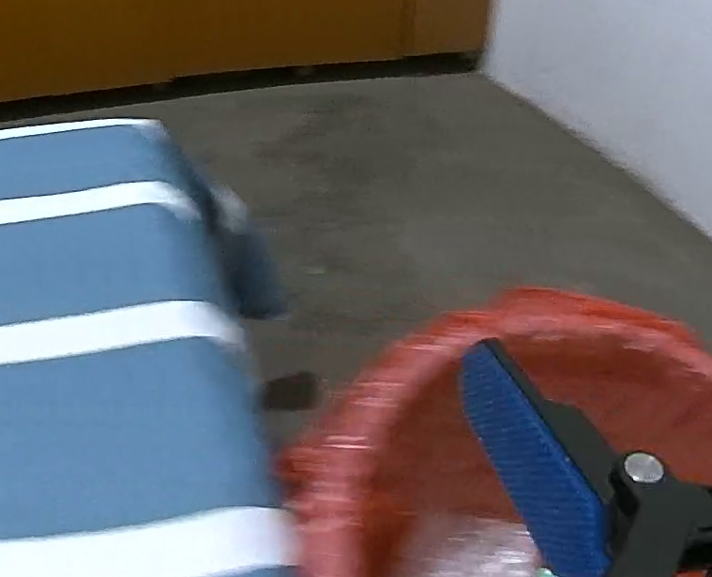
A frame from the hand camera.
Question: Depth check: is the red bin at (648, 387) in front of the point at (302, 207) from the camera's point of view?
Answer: yes

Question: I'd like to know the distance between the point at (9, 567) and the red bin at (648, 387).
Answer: about 0.35m

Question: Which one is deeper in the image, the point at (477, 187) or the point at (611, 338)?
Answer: the point at (477, 187)

